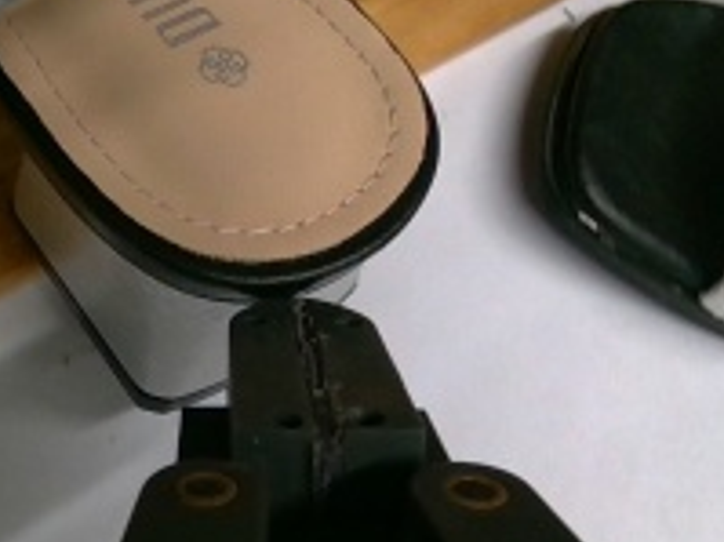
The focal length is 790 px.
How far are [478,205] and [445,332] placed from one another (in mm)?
34

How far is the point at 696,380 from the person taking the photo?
7.90 inches

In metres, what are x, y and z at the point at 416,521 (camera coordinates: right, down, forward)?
(0.005, 0.024, 0.074)

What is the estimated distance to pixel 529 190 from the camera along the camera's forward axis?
202 mm

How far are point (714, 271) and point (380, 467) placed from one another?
0.13 metres

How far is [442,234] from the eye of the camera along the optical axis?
0.19 m

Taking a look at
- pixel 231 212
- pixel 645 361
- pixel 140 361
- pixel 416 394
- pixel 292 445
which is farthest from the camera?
pixel 645 361

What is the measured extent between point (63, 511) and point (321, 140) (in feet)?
0.27

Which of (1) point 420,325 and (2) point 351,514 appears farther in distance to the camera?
(1) point 420,325

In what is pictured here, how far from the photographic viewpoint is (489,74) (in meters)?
0.21

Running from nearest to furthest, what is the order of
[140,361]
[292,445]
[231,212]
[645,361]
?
[292,445], [231,212], [140,361], [645,361]

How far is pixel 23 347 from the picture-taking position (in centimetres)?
14.4

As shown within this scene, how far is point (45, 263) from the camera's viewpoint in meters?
0.14

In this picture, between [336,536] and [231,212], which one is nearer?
[336,536]

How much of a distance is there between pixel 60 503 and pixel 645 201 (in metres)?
0.14

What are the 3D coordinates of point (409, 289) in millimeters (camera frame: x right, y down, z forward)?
(10, 4, 180)

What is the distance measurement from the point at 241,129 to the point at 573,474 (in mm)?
113

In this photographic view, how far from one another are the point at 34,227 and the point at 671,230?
0.445ft

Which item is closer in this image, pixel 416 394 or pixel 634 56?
pixel 416 394

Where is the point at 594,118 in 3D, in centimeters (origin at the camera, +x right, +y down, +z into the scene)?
(5.1, -3.4, 19.0)

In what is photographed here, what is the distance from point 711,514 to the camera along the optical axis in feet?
0.62

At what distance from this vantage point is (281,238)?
0.350ft

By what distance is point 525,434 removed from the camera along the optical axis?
0.18 metres
